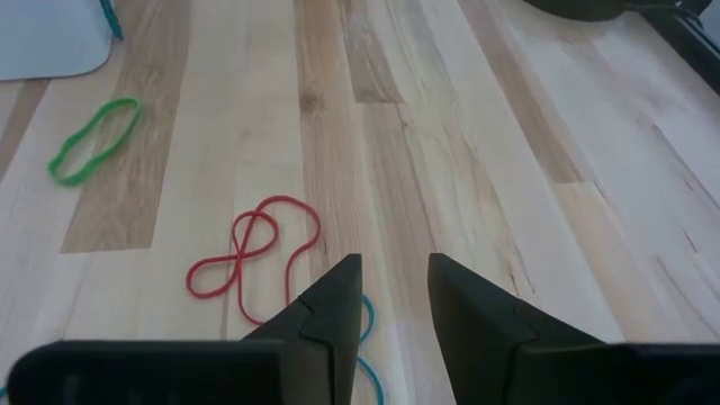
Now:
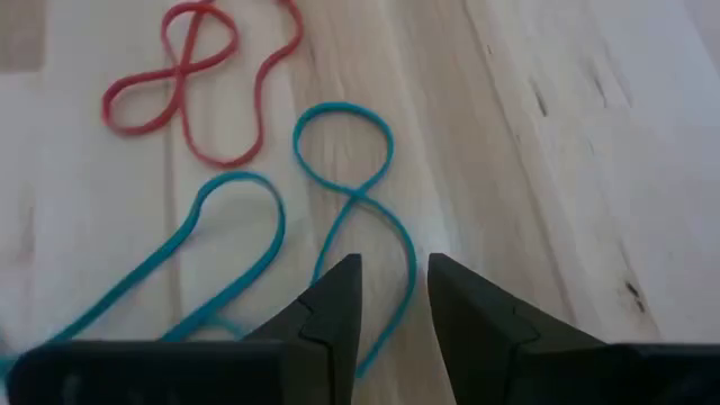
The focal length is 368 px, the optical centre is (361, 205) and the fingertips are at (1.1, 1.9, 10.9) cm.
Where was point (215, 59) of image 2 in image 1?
[262, 249]
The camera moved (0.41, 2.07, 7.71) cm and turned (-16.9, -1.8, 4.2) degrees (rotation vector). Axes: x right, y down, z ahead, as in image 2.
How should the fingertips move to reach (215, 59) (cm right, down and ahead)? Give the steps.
In image 1: (262, 249)
Lens distortion: small
With the camera's turn undone = (262, 249) rotated by (16.9, 1.8, -4.2) degrees = (273, 147)
Shift in y = 147 - 59 = 88 px
Pixels from centre = 147 - 205 = -58 px
Depth = (focal length * move down - pixels from centre * move ahead) / shift = (368 * 2.07 - (-58) * 7.71) / 88 = (761.76 - (-447.18)) / 88 = 1208.94 / 88 = 13.7 cm
Right of the camera = (x - centre x) * depth / focal length = (215 - 361) * 13.7 / 368 = -5.4 cm
Down from the camera = (y - centre y) * depth / focal length = (59 - 205) * 13.7 / 368 = -5.4 cm
Offset = (right, down, depth) - fingertips = (-5.4, -5.4, 13.7) - (1.1, 1.9, 10.9) = (-6.5, -7.3, 2.8) cm
Is that point where the fingertips would close? no
